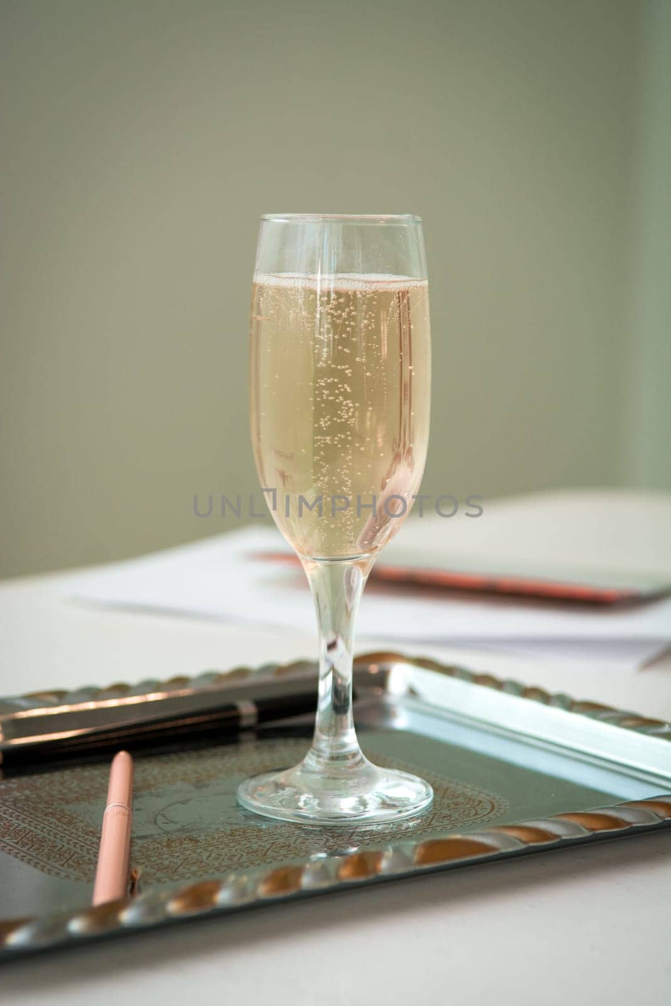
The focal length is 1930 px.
How far should the jaws open to grab the champagne flute at column 338, row 465? Reply in plain English.
Close to 5.4 cm.

Please work out how wide the glass stem at column 336, row 661 is. Reply in plain English.
I'd estimate 1.0 cm.

What is the maximum extent of the glass foot base at column 336, row 794? Reply in plain English.
6.4 cm end to end.

Tell me the distance from the camera to the champagne flute at column 338, row 465. Reply in plain English.
About 62.3 cm.

Need the bigger of the foam layer at top at column 340, row 281 and the champagne flute at column 338, row 465. Reply in plain English.
It's the champagne flute.

In the real world which is larger: the glass stem at column 336, row 661 or the glass rim at column 341, row 217? Reply in plain English.
The glass stem is bigger.

